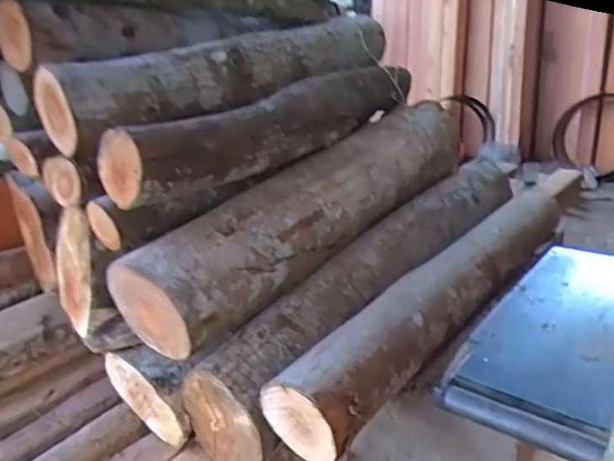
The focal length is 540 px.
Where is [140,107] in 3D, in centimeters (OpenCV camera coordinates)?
(-33.4, -24.7, 108.6)

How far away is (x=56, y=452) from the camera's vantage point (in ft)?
3.961

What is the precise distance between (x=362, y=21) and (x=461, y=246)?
0.762 metres

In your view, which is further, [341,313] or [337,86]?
[337,86]

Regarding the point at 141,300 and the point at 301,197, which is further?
the point at 301,197

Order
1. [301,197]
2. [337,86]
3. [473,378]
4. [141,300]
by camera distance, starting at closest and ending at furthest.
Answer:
[473,378], [141,300], [301,197], [337,86]

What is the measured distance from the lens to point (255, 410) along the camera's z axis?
1.021 metres

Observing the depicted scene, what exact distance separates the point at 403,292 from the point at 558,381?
0.358 metres

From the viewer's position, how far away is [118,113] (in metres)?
1.044

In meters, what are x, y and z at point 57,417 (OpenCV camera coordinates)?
(-0.593, 0.443, 1.282)

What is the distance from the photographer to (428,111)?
5.401ft

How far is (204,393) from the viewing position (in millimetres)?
1082

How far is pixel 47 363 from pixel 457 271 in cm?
103.9

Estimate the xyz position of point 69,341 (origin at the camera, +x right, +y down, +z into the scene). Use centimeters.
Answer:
(-61.5, 28.6, 139.9)

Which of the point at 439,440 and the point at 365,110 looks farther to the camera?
the point at 365,110

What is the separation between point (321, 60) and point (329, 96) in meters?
0.189

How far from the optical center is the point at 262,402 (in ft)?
3.281

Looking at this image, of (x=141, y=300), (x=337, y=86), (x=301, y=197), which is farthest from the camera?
(x=337, y=86)

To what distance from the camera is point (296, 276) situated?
1.205 meters

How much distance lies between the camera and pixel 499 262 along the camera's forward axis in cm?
141.4

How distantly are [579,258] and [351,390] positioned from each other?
0.799 meters

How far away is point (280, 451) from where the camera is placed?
134.5 cm

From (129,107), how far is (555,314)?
0.984 meters
